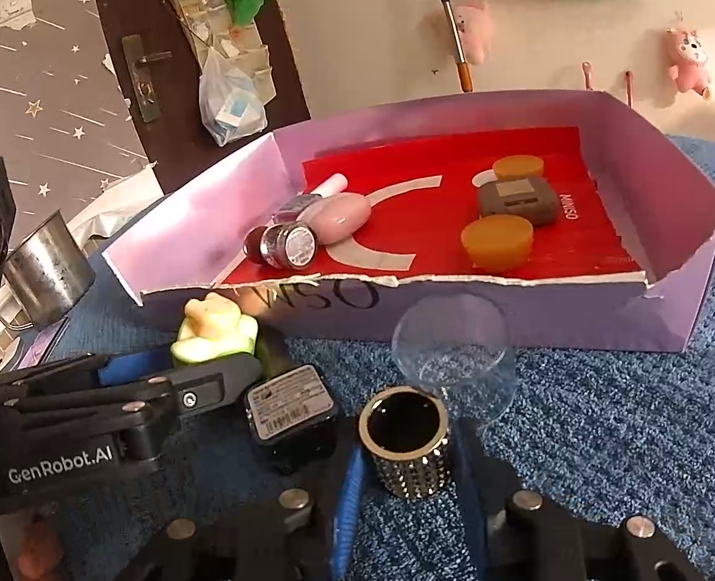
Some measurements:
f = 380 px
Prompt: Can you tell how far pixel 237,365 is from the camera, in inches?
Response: 5.9 in.

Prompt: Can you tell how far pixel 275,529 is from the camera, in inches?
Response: 2.6 in.

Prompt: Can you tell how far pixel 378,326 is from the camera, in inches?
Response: 6.2 in.

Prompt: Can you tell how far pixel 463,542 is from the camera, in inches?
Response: 3.6 in.

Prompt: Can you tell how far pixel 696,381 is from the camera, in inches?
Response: 3.9 in.

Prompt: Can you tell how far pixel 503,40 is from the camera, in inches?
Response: 39.7 in.

